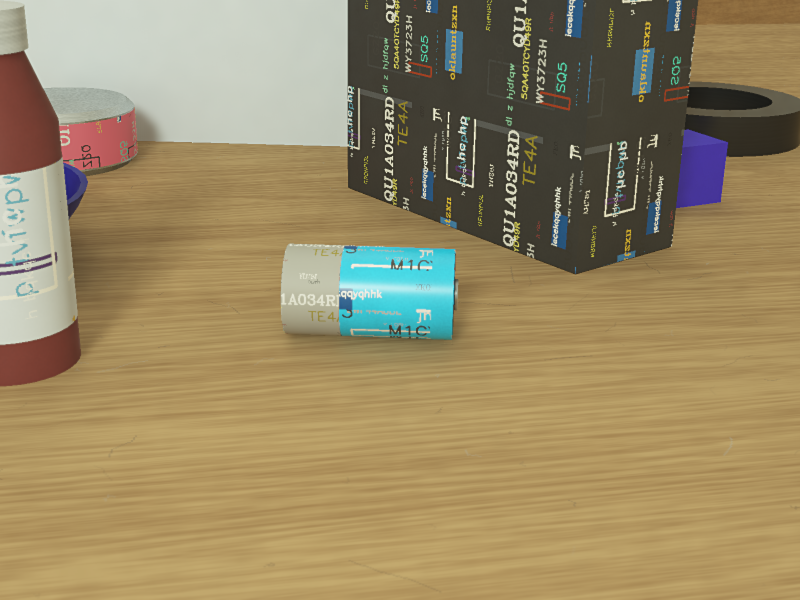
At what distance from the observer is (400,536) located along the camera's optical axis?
0.959ft

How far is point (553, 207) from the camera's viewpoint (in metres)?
0.48

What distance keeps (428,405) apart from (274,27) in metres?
0.37

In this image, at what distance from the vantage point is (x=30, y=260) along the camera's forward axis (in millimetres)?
361

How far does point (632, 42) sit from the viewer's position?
1.501 ft

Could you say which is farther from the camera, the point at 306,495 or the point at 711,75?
the point at 711,75

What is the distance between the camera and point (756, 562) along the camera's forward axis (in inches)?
11.17

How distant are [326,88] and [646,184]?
0.823ft

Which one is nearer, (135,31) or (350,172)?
(350,172)

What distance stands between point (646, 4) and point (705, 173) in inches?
5.61

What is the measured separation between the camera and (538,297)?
0.45 m

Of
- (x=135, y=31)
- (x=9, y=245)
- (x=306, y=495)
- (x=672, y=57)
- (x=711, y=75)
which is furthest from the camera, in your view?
(x=711, y=75)

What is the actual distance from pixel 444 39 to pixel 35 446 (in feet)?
0.90

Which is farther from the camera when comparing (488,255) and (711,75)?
(711,75)

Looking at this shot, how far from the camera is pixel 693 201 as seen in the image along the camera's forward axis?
0.58 metres

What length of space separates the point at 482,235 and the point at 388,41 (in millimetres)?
107

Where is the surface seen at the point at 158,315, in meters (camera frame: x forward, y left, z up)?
(0.430, 0.092, -0.006)

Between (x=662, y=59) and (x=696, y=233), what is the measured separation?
9.9 cm

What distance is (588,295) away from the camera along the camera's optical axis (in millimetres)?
457

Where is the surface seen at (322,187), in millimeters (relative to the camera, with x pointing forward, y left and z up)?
(601, 41, 60)

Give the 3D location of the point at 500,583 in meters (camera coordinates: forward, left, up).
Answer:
(0.274, -0.024, -0.069)

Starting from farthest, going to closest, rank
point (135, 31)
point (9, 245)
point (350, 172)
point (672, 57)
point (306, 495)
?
point (135, 31) → point (350, 172) → point (672, 57) → point (9, 245) → point (306, 495)

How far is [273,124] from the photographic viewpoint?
68.5 centimetres
